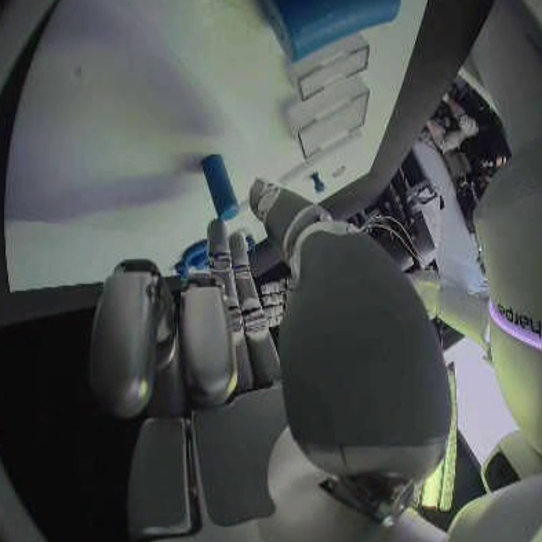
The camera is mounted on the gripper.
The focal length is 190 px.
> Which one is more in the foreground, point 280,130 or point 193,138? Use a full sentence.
For point 280,130 versus point 193,138, closer to the camera is point 193,138.
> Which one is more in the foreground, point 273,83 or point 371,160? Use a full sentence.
For point 273,83 versus point 371,160, closer to the camera is point 273,83.
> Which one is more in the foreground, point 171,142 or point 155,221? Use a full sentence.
For point 171,142 versus point 155,221, closer to the camera is point 171,142.
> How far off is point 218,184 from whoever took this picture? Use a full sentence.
From the viewpoint of this photo, point 218,184 is 12.2 cm away.
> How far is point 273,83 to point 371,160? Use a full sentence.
Point 273,83 and point 371,160 are 26.1 cm apart.
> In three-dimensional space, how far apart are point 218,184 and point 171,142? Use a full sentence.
Going straight from point 218,184 to point 171,142 covers 4.2 cm.
